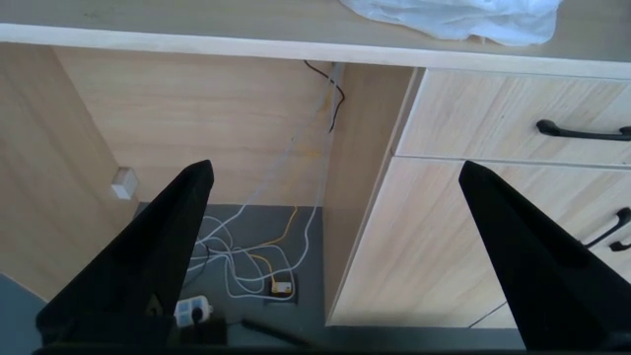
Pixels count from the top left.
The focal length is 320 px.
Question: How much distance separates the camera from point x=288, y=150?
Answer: It's roughly 43.3 inches from the lens.

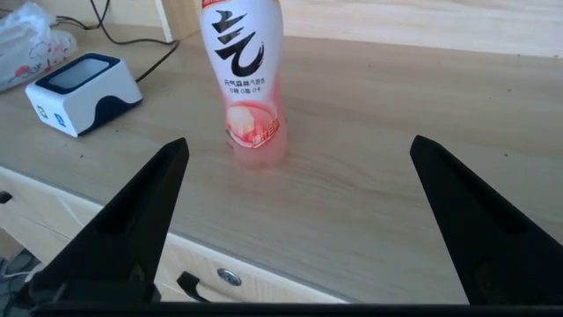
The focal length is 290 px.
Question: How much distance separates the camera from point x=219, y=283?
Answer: It's roughly 11.0 inches from the lens.

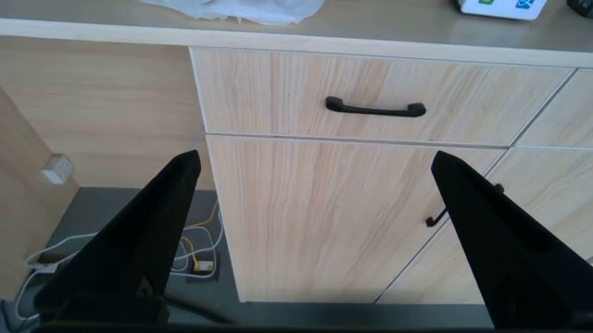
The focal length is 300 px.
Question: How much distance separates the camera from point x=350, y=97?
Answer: It's roughly 15.4 inches from the lens.

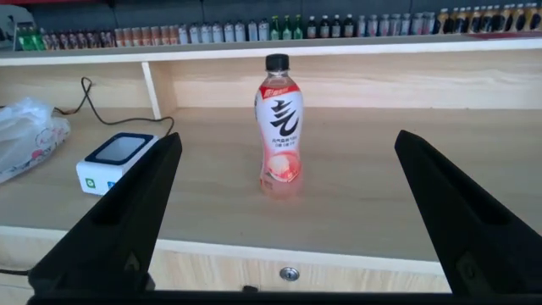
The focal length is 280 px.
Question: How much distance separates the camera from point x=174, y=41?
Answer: It's roughly 87.1 inches from the lens.

